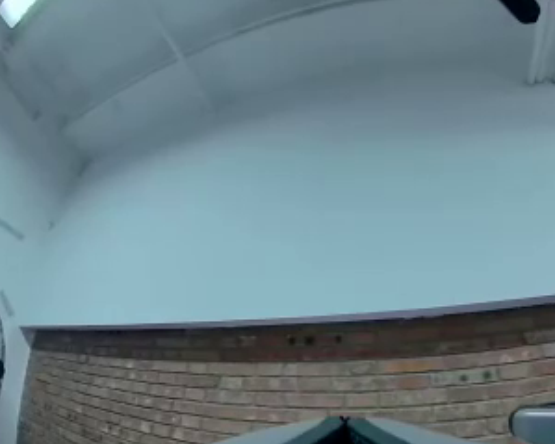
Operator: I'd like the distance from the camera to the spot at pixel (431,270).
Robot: It's about 0.89 meters away.
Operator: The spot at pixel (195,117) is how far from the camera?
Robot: That's 2.40 meters.
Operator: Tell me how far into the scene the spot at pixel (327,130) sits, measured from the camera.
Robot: Estimated at 1.59 meters.
